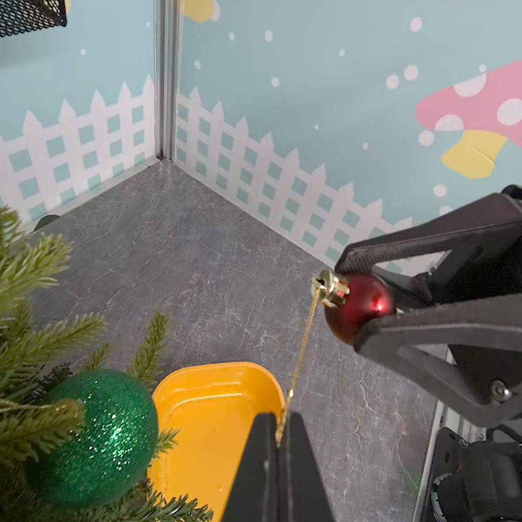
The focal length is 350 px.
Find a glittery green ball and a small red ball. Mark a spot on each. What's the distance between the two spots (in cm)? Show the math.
Glittery green ball: at (86, 473), depth ≈ 13.9 cm
Small red ball: at (368, 303), depth ≈ 11.9 cm
Gap in the image plane ≈ 12.6 cm
Depth gap = 13.9 - 11.9 = 2.0 cm
Distance = sqrt(gap in the image plane^2 + depth gap^2) = sqrt(12.6^2 + 2.0^2) = 12.8 cm
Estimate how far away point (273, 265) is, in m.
0.678
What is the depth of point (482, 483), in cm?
38.6
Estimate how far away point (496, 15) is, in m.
0.421
